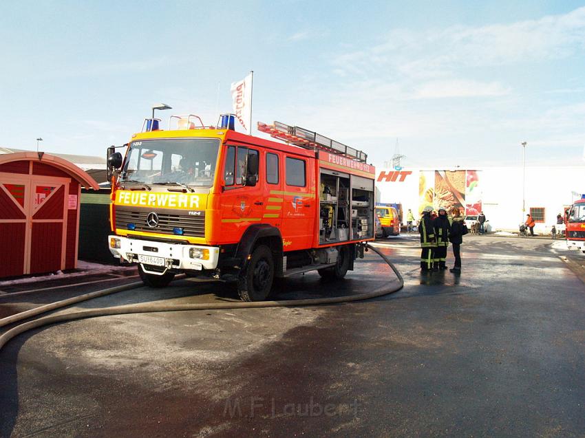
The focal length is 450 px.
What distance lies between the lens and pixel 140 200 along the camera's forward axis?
698 cm

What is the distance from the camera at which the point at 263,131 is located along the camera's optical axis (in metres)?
8.52

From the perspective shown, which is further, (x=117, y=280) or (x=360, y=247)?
(x=360, y=247)

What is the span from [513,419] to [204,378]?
2.64 m

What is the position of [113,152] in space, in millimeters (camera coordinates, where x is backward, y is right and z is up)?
(-7742, -3082, 1148)

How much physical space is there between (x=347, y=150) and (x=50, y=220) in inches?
278

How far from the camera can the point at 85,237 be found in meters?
12.5

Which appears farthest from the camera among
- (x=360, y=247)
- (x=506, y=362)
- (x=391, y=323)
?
(x=360, y=247)

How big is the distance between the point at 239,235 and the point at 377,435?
4.22 meters

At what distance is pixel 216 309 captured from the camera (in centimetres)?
684

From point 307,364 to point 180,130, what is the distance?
439 cm

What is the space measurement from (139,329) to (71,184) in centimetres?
638

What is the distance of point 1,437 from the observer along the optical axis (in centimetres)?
302

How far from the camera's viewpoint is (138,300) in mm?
7383

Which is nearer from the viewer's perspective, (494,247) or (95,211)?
(95,211)

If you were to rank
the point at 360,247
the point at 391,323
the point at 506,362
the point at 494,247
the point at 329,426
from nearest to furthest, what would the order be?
the point at 329,426 → the point at 506,362 → the point at 391,323 → the point at 360,247 → the point at 494,247

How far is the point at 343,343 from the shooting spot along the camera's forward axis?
5.45 metres

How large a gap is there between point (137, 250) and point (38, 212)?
448 cm

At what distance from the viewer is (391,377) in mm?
4359

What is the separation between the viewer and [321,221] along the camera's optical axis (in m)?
9.64

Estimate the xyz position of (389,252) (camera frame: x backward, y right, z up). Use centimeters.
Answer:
(-1856, 399, -136)

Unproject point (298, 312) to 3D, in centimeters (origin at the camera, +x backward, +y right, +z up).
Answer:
(-697, 9, -145)

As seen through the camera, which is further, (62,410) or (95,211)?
(95,211)
